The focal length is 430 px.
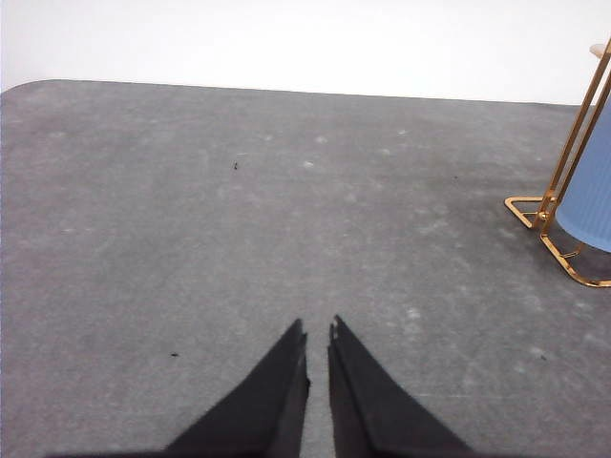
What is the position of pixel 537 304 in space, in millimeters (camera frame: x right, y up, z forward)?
(154, -54, 306)

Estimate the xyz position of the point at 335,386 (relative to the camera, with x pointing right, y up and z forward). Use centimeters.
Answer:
(0.4, -3.7, 10.2)

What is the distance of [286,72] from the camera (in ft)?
2.258

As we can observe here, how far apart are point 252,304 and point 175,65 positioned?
0.527 metres

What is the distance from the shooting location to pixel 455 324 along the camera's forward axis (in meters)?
0.284

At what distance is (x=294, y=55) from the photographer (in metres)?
0.675

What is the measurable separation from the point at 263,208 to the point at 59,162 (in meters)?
0.223

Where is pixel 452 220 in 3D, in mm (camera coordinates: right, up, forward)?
(122, 7, 394)

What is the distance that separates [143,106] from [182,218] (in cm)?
30.5

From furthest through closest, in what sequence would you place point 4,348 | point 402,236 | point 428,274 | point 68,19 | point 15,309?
point 68,19, point 402,236, point 428,274, point 15,309, point 4,348

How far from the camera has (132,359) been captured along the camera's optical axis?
24.5cm

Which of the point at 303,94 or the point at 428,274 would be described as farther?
the point at 303,94

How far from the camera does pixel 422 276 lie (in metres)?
0.324

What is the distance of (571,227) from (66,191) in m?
0.420

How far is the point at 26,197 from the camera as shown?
0.382 metres

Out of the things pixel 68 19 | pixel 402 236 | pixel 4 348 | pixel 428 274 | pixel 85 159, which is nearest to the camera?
pixel 4 348

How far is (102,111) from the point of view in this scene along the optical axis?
575mm

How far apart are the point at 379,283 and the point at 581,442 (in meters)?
0.146

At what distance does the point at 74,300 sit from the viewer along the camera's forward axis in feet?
0.919

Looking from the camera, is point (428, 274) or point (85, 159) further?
point (85, 159)

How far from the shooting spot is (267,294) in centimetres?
29.7

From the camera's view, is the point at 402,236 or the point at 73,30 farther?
the point at 73,30

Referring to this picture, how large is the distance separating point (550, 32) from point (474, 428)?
25.80 inches
